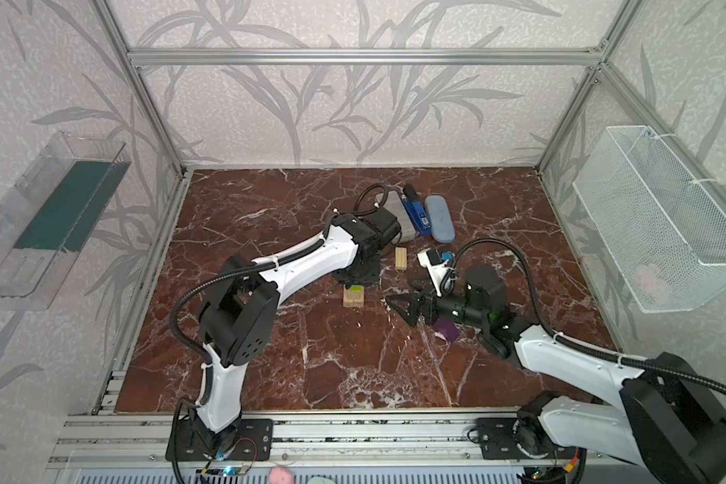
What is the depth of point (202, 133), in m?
1.177
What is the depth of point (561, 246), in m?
1.055
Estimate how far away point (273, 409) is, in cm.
79.3
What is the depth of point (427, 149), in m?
1.245
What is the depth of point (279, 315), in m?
0.923
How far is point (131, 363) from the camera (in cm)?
85.6
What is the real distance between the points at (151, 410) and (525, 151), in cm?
124.5
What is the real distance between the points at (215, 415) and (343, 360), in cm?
32.3
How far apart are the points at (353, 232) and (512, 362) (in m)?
0.345
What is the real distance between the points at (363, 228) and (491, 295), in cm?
24.2
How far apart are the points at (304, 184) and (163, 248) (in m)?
0.446
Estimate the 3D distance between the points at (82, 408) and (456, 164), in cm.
119.8
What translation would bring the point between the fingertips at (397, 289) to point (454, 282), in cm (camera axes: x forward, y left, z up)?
-7.8, -10.2, 3.2
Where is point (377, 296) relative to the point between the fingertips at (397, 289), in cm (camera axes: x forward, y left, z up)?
12.8, 3.3, -4.7
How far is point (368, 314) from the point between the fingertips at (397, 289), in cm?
14.1
